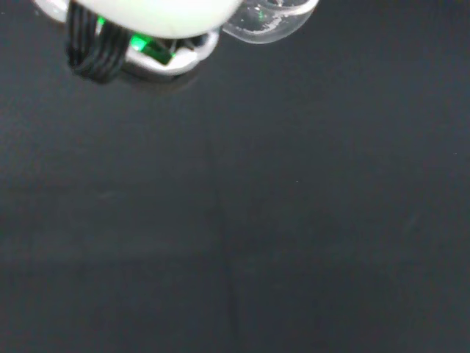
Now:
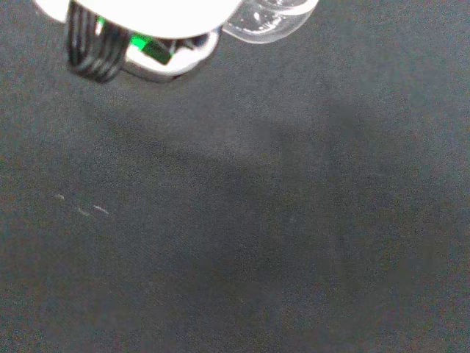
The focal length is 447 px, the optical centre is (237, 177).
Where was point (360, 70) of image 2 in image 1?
[225, 121]
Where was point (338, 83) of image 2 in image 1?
[215, 129]
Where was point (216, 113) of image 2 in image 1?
[157, 149]
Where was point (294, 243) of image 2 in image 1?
[197, 200]
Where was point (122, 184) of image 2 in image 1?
[119, 182]
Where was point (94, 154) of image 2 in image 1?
[105, 171]
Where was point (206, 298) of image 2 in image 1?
[160, 224]
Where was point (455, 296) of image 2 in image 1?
[274, 216]
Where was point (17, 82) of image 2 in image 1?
[68, 145]
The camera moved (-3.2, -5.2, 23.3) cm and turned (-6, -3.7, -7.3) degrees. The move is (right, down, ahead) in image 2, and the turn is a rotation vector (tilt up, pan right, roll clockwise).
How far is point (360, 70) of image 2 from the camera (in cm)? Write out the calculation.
In image 1: (225, 121)
Lens distortion: small
Without the rotation = (225, 121) rotated by (6, 3.7, 7.3) degrees = (264, 73)
Disparity in x = 264 − 360 = -96 px
Pixels from centre = 264 − 237 = 27 px
Depth = (focal length × move right − pixels from centre × move ahead) ÷ disparity = (447 × (-3.2) − 27 × 23.3) ÷ (-96) = (-1430.4 − 629.1) ÷ (-96) = -2059.5 ÷ (-96) = 21.5 cm
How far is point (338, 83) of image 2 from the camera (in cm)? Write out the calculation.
In image 1: (215, 129)
Lens distortion: small
Without the rotation = (215, 129) rotated by (6, 3.7, 7.3) degrees = (253, 80)
Disparity in x = 253 − 338 = -85 px
Pixels from centre = 253 − 237 = 16 px
Depth = (focal length × move right − pixels from centre × move ahead) ÷ disparity = (447 × (-3.2) − 16 × 23.3) ÷ (-85) = (-1430.4 − 372.8) ÷ (-85) = -1803.2 ÷ (-85) = 21.2 cm
